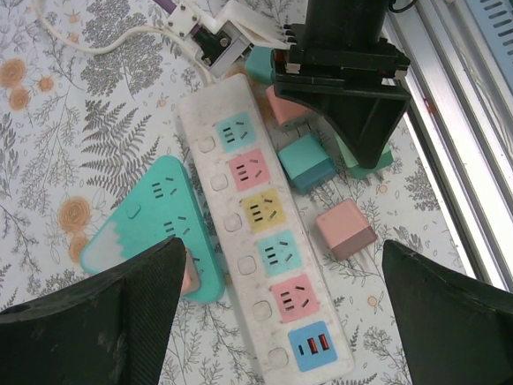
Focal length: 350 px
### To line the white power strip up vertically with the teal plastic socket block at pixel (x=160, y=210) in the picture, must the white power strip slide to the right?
no

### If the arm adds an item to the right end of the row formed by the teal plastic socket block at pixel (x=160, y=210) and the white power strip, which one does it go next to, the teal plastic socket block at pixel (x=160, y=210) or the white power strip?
the white power strip

